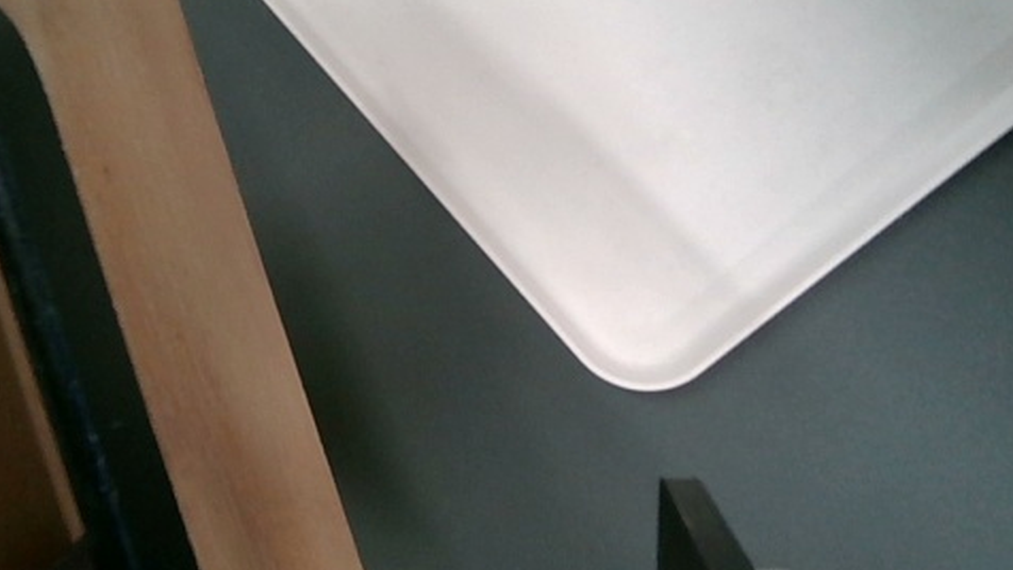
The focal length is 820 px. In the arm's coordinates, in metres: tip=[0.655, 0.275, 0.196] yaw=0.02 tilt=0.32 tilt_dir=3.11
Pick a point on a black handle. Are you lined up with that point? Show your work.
Black handle: pixel (26, 252)
Where the gripper would land: (598, 278)
Offset right in the picture ≈ -0.032 m
Offset up in the picture ≈ 0.054 m
Picture right, in the arm's axes = (cos(yaw), sin(yaw)) = (cos(0.02), sin(0.02)) = (1.000, 0.020)
Picture up, in the arm's axes = (-sin(yaw), cos(yaw)) = (-0.020, 1.000)
Move = offset right × picture right + offset up × picture up = -0.032 × (1.000, 0.020) + 0.054 × (-0.020, 1.000) = (-0.033, 0.053) m
Goal = tip + move = (0.655, 0.275) + (-0.033, 0.053) = (0.622, 0.328) m
Length of the move = √((-0.033)² + 0.053²) = 0.062 m
Lined up (within 0.02 m)? 0.062 ≥ 0.02, so no
